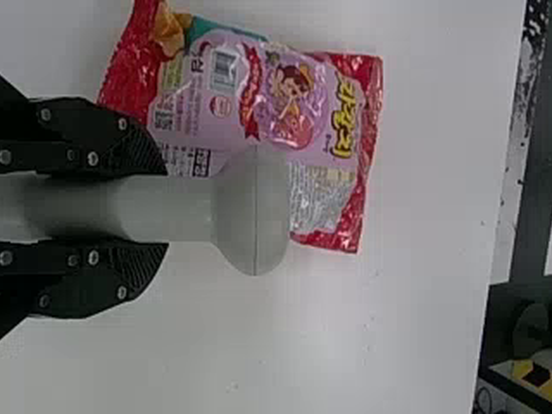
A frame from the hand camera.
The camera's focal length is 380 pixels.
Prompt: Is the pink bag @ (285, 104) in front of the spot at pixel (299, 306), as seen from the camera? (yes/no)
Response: yes

